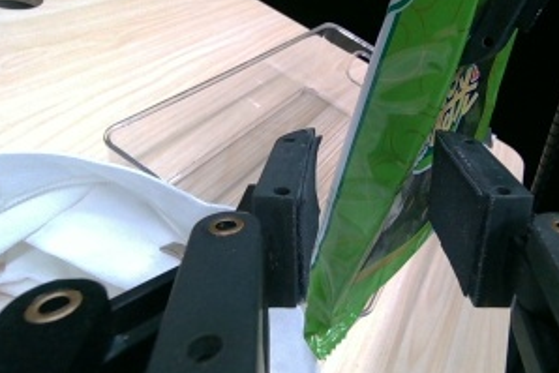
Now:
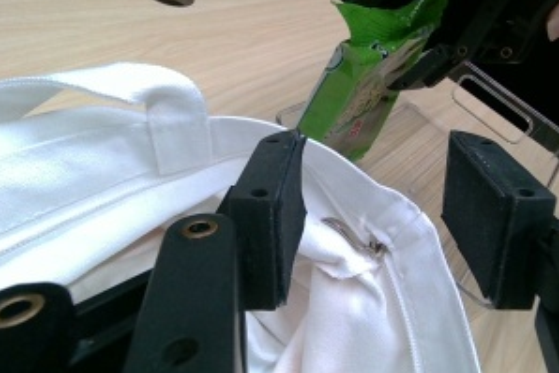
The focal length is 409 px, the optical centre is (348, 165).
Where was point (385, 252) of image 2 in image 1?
hidden
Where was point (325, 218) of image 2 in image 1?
[164, 246]
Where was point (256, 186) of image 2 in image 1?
on the gripper
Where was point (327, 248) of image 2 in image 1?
hidden
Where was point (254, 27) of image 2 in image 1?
[121, 24]
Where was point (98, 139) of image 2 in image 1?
out of view
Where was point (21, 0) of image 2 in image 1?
out of view
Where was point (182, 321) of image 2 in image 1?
on the gripper
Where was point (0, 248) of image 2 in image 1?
out of view
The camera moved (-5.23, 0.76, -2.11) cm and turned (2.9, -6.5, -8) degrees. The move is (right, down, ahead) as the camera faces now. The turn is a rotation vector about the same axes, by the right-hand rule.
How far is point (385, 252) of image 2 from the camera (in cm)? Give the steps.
In image 1: hidden, so can't triangulate
Depth ~ 19.5 cm
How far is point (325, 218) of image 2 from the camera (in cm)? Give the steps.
In image 1: (164, 246)
Lens distortion: small
With the camera's turn undone = (164, 246) rotated by (-2.9, 6.5, 8) degrees = (205, 241)
Shift in x = 205 - 325 = -120 px
Pixels from centre = 205 - 348 = -143 px
Depth = (focal length * move right - pixels from centre * move ahead) / shift = (409 * (-5.23) - (-143) * (-2.11)) / (-120) = (-2139.07 - 301.73) / (-120) = -2440.8 / (-120) = 20.3 cm
